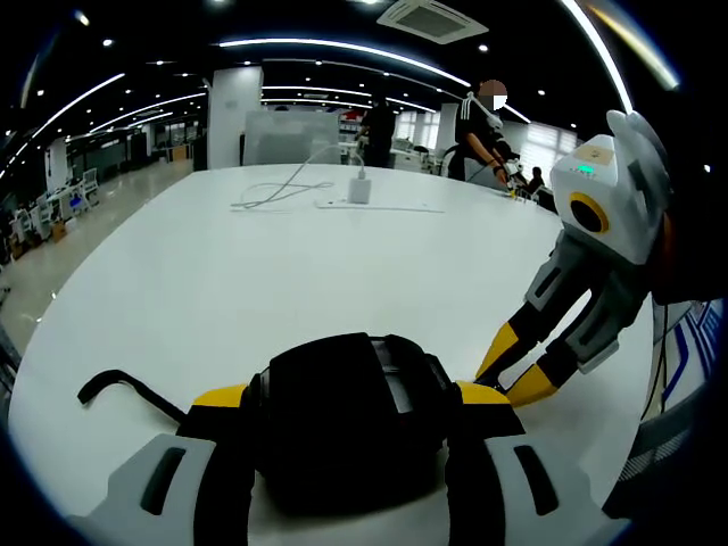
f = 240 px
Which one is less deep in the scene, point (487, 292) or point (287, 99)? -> point (487, 292)
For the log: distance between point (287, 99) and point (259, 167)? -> 568.8 centimeters
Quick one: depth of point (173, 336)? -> 15.6 centimeters
